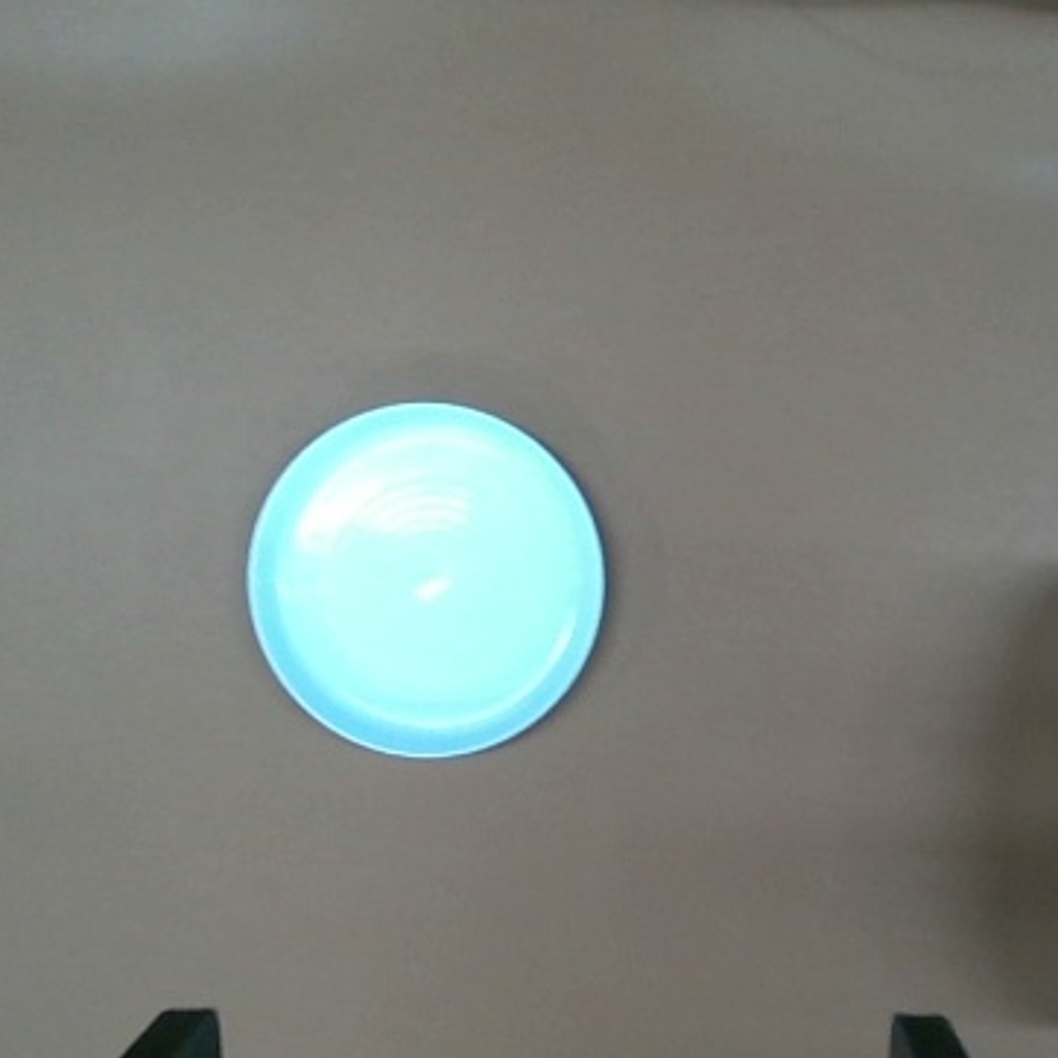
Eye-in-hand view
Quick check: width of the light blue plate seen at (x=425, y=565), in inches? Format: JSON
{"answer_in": 7.3}
